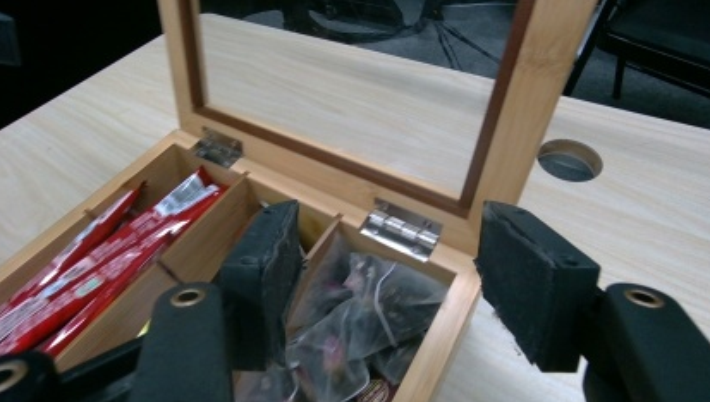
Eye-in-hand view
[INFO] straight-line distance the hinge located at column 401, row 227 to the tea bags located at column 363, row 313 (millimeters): 48
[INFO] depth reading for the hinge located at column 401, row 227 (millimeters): 193
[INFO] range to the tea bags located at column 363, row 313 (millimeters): 173
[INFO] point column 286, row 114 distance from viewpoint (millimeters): 384
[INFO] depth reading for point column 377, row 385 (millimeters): 178
